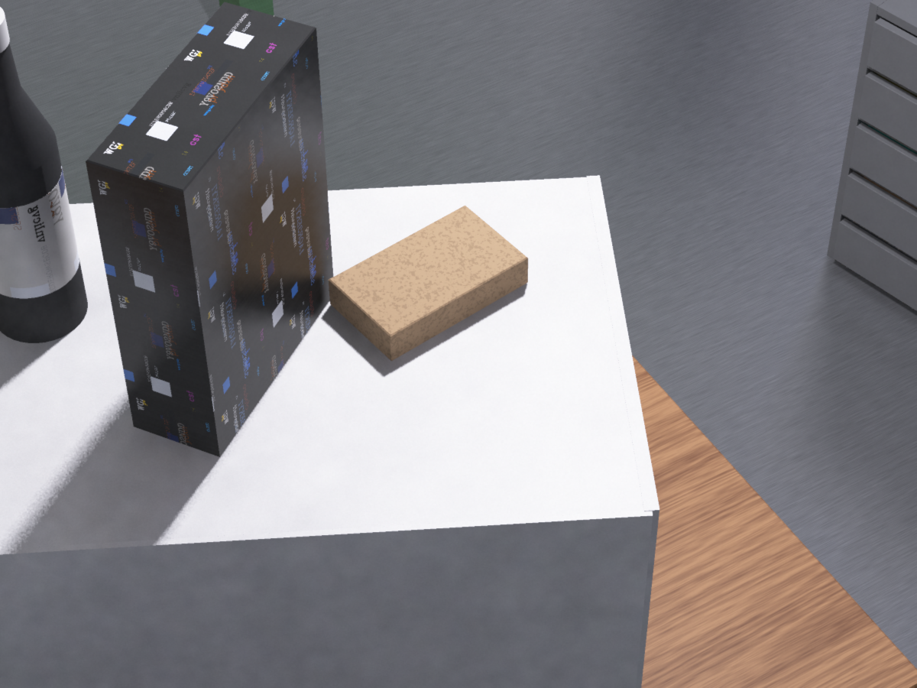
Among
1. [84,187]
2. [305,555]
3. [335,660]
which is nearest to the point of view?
[305,555]

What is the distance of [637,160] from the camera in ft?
10.24

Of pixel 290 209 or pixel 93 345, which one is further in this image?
pixel 93 345

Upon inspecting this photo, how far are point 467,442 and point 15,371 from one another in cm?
28.7

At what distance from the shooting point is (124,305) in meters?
1.16

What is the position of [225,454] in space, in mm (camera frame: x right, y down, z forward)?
(-140, 66, 1227)

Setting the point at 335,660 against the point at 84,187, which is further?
the point at 84,187

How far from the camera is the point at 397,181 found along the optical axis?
309.1 centimetres

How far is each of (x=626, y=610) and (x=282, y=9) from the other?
2.28m

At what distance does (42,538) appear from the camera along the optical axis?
1.18 meters

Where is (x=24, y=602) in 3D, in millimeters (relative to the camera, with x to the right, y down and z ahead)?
(-255, 152, 1210)

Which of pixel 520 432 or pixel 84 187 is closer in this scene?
pixel 520 432

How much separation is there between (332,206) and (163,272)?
0.27 metres

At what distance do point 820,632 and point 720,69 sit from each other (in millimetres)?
1828

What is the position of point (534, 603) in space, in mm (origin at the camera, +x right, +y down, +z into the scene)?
(46, 158, 1247)

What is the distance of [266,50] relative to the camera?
3.780 feet

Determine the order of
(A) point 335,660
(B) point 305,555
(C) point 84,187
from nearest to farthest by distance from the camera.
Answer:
(B) point 305,555 → (A) point 335,660 → (C) point 84,187

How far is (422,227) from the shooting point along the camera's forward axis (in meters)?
1.36

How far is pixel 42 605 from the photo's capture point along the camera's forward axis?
1213 millimetres

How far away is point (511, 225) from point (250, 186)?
265mm

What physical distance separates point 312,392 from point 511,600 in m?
0.18

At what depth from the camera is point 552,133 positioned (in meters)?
3.17

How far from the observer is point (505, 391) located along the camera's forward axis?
1262mm
